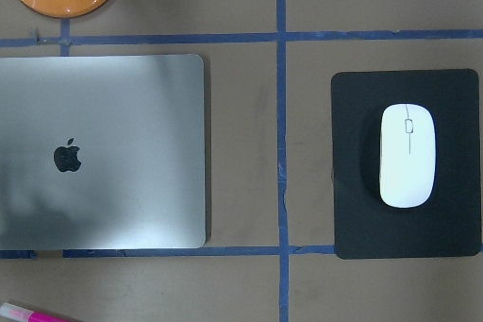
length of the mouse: 0.111 m.
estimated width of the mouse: 0.058 m.
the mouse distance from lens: 0.466 m.
